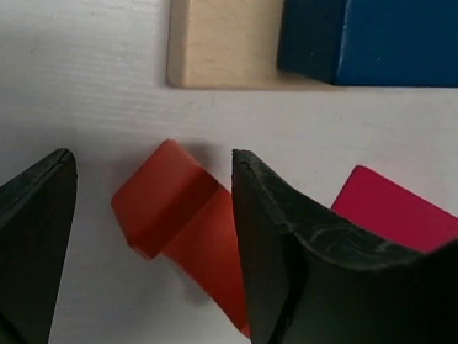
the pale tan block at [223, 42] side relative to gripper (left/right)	right
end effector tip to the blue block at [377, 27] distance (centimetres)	7.4
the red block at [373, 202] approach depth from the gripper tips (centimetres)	0.5
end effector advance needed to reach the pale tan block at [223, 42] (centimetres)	2.3
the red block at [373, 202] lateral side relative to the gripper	right
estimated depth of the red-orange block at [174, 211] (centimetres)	14.0
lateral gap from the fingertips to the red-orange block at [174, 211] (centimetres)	0.7 to the right
